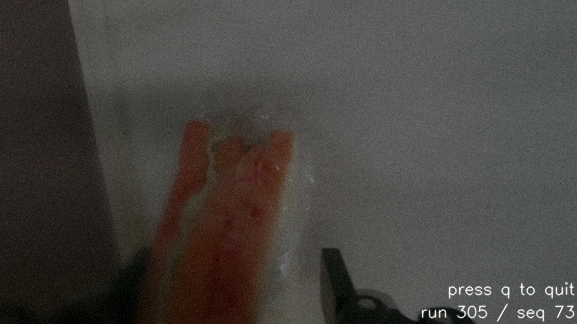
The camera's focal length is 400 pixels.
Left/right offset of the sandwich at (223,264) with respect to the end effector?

left 0.4 centimeters

